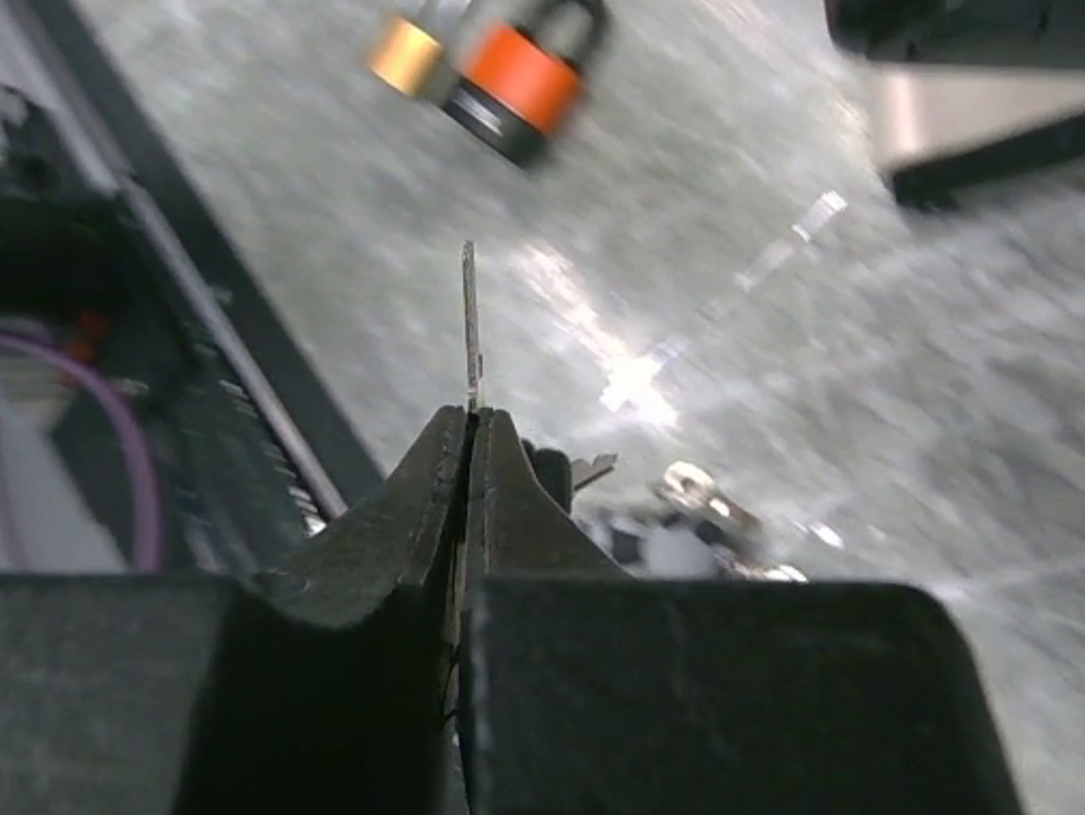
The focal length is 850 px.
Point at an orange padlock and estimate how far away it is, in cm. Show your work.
Location: (515, 95)
Endpoints: (489, 32), (580, 93)
Apparent span = √((580 - 489)² + (93 - 32)²) = 110 px
Actual span ≈ 4.4 cm
Distance from the camera = focal length × actual span / apparent span = 850 × 4.4 / 110 = 34.0 cm
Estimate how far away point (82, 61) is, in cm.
47.6
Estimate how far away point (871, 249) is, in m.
0.285
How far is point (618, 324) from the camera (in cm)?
32.5
